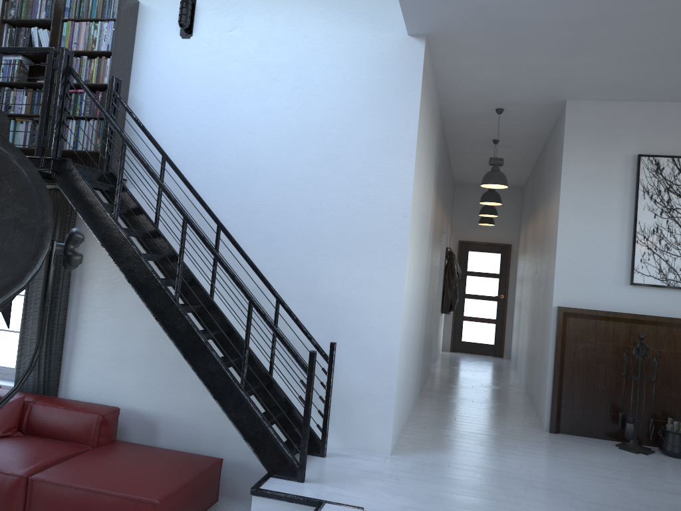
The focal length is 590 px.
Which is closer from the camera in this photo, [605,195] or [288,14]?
[288,14]

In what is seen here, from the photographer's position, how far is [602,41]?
14.9 ft

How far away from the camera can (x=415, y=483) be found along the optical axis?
3950mm

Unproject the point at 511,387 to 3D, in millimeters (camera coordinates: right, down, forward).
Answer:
(2344, 2130, 8064)

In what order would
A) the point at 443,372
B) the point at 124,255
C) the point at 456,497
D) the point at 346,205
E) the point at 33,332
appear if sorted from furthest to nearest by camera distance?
the point at 443,372, the point at 33,332, the point at 346,205, the point at 124,255, the point at 456,497

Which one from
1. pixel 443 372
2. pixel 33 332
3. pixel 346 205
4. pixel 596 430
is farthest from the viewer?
pixel 443 372

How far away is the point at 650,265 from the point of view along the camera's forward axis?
5.66 m

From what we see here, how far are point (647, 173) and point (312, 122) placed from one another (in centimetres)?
335

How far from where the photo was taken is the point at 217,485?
457 cm

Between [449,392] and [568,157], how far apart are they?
10.5 ft

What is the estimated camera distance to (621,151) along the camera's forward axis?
5837 millimetres

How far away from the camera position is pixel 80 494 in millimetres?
3832

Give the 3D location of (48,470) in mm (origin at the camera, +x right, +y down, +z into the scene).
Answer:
(-2009, 1641, 4050)

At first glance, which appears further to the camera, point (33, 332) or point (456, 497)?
point (33, 332)

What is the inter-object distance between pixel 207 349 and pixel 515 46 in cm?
337

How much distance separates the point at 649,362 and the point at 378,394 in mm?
2831

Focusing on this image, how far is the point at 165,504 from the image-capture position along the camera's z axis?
379cm

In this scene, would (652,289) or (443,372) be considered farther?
(443,372)

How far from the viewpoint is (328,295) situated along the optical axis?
472 centimetres

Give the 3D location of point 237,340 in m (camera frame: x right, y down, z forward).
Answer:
(-0.80, 0.84, 4.55)

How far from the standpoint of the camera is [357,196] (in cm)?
473

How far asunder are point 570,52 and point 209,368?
3738 millimetres

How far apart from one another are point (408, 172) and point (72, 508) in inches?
130
